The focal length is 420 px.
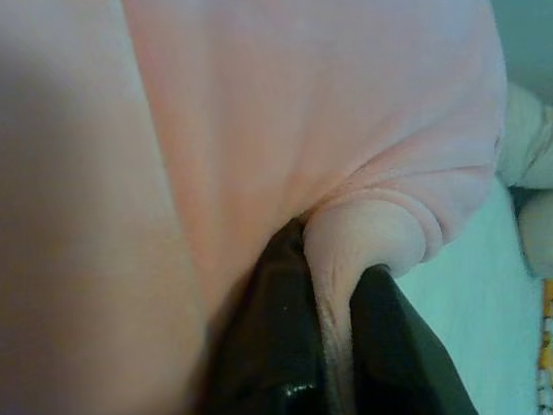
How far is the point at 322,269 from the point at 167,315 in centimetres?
2.6

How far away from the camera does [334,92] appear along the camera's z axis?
0.092 m

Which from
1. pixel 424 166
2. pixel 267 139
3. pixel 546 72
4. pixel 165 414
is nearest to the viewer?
pixel 165 414

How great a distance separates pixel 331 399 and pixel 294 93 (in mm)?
57

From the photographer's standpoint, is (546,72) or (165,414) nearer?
(165,414)

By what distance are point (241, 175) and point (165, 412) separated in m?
0.041

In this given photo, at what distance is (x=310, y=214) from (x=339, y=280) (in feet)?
0.060

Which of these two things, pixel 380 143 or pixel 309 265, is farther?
pixel 380 143

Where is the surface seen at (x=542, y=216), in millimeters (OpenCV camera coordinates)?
(589, 21, 917)

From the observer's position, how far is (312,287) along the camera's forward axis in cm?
6.9

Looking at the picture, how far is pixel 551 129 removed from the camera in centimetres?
86.3

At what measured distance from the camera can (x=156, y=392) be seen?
60mm

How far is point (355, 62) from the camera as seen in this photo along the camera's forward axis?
95mm

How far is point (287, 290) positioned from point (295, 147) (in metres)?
0.032

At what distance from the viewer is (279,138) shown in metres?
0.083

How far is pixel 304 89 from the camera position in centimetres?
8.7

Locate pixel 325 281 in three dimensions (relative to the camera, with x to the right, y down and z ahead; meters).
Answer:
(0.008, 0.012, 0.069)

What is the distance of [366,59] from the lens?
96 mm

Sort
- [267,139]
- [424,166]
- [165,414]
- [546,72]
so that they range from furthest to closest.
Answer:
[546,72]
[424,166]
[267,139]
[165,414]

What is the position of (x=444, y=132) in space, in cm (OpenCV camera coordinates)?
(4.4, -2.0, 10.9)

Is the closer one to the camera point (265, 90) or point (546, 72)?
point (265, 90)

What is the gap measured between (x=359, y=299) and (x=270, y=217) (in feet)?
0.079

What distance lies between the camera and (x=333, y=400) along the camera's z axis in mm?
60
